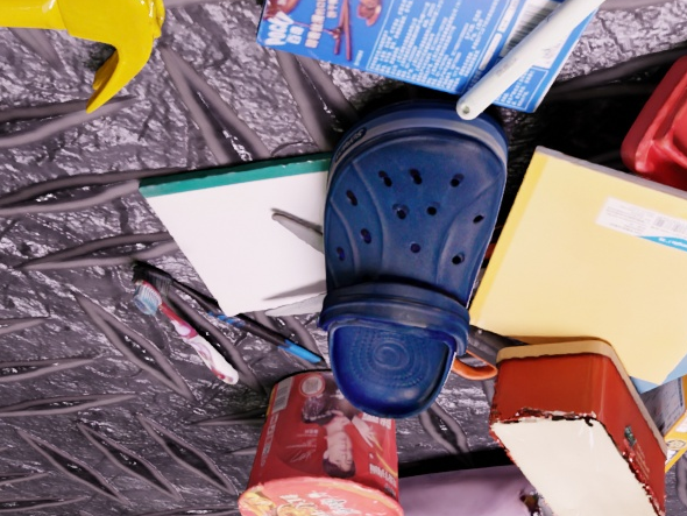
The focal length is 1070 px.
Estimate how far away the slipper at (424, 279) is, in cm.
66.0
